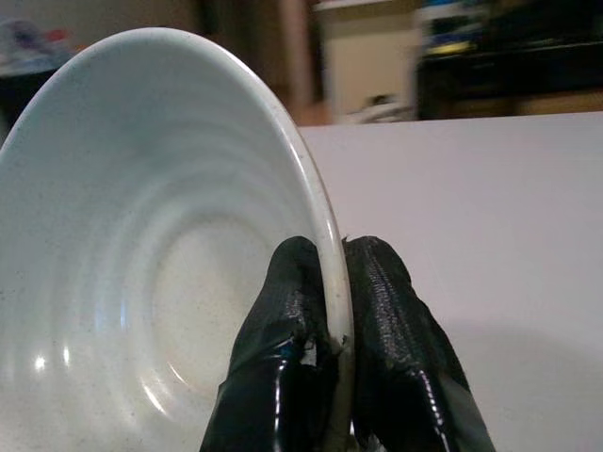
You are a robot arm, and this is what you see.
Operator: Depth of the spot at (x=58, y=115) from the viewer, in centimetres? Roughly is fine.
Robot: About 13 centimetres from the camera.
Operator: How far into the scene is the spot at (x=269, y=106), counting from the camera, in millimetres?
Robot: The depth is 75 millimetres.
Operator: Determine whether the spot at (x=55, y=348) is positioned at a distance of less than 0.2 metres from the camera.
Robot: yes
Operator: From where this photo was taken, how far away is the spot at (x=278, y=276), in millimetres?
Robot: 72 millimetres from the camera.
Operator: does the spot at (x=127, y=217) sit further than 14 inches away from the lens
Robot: no
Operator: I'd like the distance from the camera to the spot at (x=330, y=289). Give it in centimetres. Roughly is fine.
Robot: Roughly 7 centimetres.
